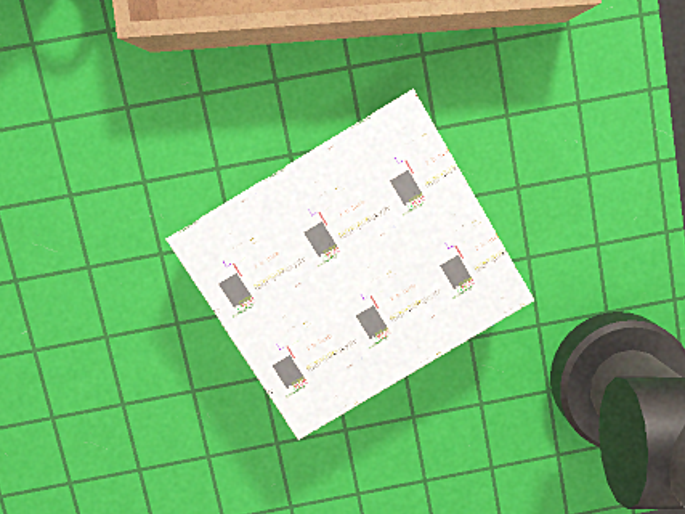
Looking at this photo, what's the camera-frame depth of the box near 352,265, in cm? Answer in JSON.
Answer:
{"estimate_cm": 45.1}
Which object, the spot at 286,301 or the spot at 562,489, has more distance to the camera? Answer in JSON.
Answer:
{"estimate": "spot at 562,489"}
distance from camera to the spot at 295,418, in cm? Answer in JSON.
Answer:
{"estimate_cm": 46.8}
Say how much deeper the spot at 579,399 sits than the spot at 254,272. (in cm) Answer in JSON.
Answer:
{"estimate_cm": 6.8}
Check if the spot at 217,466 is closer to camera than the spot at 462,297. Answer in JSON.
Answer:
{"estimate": false}
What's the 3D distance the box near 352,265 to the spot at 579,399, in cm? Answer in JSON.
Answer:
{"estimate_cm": 20.9}
